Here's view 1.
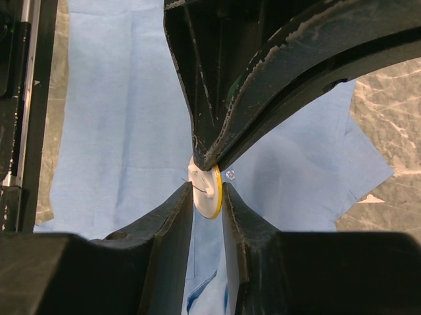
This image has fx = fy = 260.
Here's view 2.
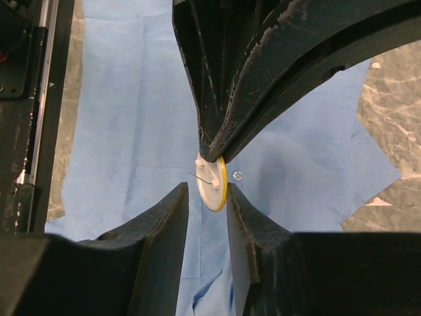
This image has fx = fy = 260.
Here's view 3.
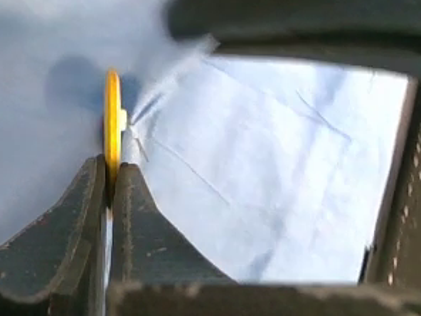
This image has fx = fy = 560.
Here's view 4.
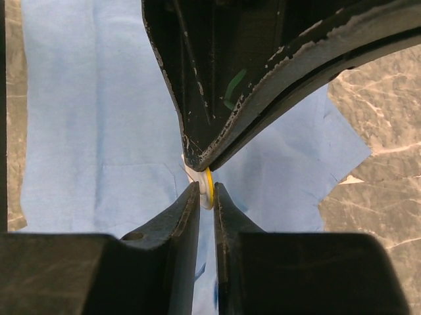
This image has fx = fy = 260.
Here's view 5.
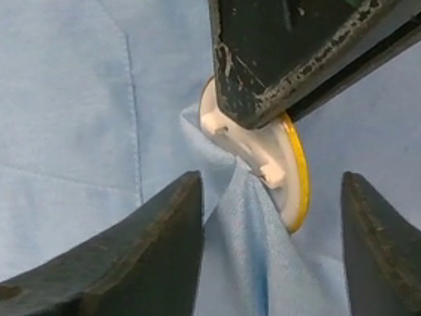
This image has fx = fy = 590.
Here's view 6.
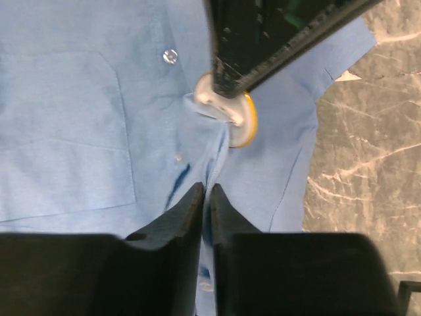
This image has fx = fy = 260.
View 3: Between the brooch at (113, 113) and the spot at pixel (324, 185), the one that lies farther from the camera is the spot at pixel (324, 185).
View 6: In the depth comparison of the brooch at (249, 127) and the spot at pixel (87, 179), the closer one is the brooch at (249, 127).
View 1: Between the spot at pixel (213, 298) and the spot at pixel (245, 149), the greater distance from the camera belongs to the spot at pixel (213, 298).
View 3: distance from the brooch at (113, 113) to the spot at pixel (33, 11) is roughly 3.5 inches
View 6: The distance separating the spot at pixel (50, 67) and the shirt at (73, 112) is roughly 1.6 inches.
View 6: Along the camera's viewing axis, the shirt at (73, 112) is 8.2 inches out.
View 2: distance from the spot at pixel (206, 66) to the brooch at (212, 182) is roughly 2.6 inches
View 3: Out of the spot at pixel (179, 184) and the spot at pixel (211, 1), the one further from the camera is the spot at pixel (179, 184).
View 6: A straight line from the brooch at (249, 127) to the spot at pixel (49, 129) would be 6.5 inches long.
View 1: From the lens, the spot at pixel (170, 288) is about 3.5 inches away.
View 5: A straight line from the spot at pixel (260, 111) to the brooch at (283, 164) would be 0.7 inches long.
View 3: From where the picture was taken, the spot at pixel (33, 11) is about 8.3 inches away.
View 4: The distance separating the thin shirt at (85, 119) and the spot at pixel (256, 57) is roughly 11.3 inches.
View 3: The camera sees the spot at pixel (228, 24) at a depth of 5.9 inches.
